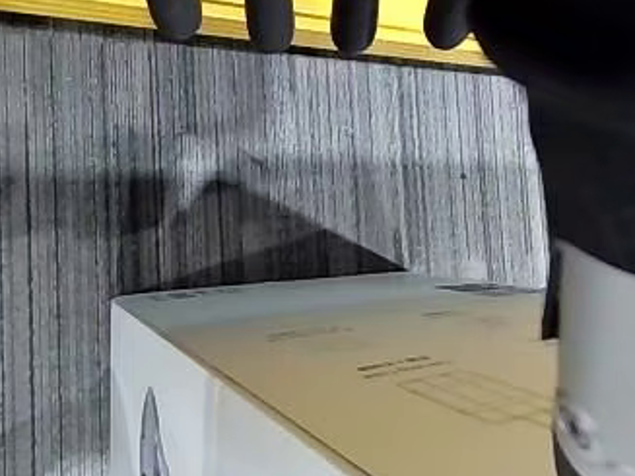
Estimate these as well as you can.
<question>Which of these two is further from the camera: the spot at [195, 422], the spot at [82, 340]?</question>
<answer>spot at [82, 340]</answer>
<question>Find the distance between the spot at [634, 313] and the camera. Give it in millimetres. Leave out the unit.</question>
<answer>68</answer>
<question>Quick check: how far is the spot at [195, 422] from the spot at [82, 340]? Give it in millimetres. Leave out the unit.</question>
<answer>286</answer>
<question>Please tell me the depth of the spot at [350, 467] as seen from the camera. Give it in millimetres. Leave out the unit.</question>
<answer>188</answer>
